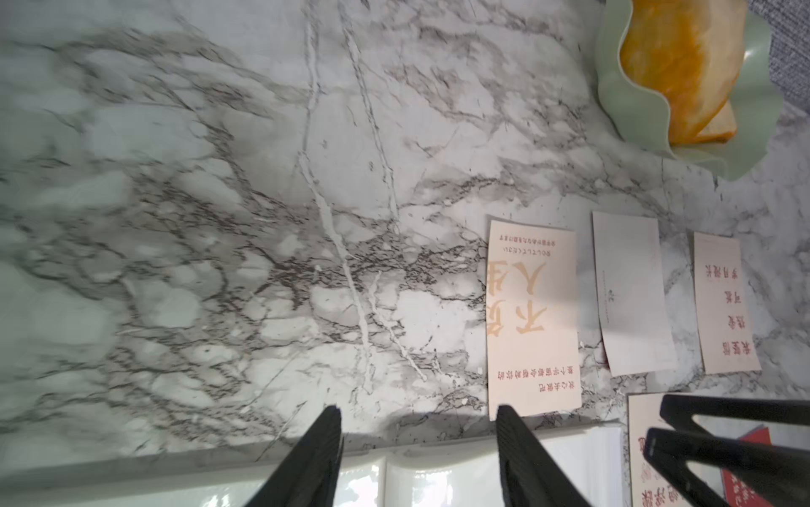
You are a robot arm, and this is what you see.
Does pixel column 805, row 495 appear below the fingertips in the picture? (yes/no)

yes

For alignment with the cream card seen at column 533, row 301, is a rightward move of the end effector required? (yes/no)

yes

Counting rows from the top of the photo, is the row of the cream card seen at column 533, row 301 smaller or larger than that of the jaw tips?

smaller

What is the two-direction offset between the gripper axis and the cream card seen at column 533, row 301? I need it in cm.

right by 9.9 centimeters; down by 4.9 centimeters

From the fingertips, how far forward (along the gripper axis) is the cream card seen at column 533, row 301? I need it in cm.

13.2 centimeters

